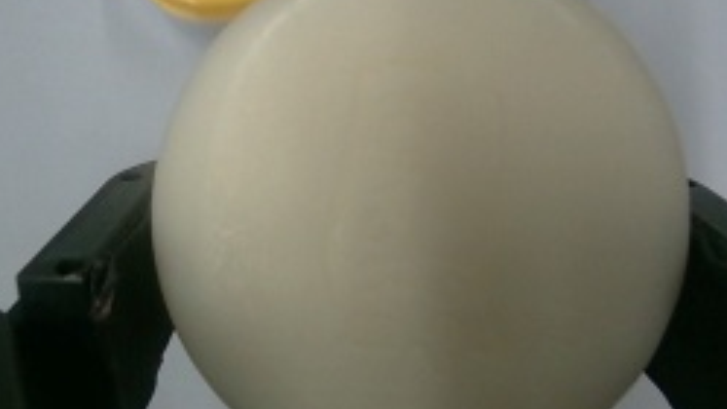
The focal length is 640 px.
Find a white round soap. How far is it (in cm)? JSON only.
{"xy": [421, 211], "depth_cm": 5.9}
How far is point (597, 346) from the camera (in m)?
0.061
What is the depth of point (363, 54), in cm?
6.0
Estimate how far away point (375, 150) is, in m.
0.059
